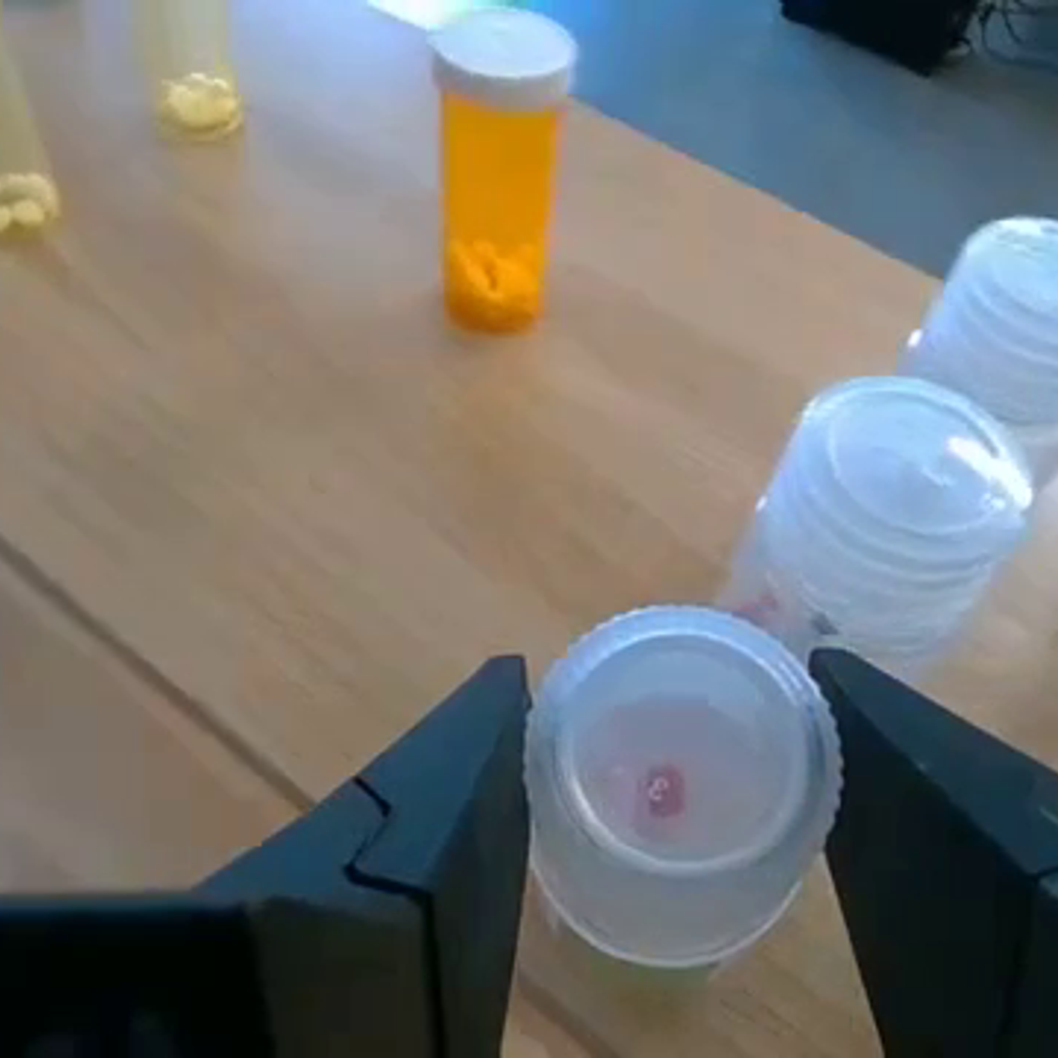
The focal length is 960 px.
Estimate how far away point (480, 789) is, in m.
0.074
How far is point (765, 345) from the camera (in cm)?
22.3
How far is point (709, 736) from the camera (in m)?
0.092
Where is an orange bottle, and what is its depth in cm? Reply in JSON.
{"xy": [504, 48], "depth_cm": 17.1}
